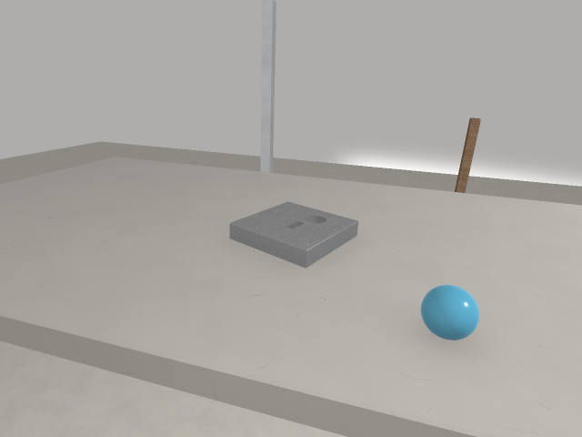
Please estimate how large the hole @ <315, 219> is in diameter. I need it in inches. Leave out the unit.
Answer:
1.0
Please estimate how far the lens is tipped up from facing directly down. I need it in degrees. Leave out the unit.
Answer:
69
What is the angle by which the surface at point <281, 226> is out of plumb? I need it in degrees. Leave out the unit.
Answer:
90
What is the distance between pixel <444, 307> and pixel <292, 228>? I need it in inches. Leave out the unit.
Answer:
8.2
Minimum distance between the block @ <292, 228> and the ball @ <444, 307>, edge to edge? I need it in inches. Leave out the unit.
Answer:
4.7
